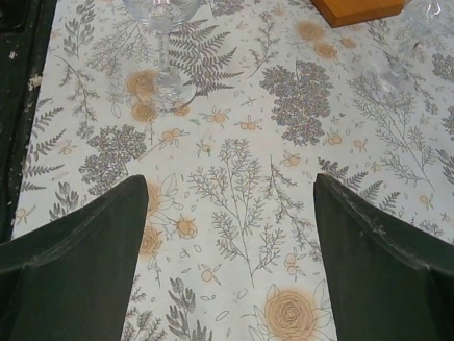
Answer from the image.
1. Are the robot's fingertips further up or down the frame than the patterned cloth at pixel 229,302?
up
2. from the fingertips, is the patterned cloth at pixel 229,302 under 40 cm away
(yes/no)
yes
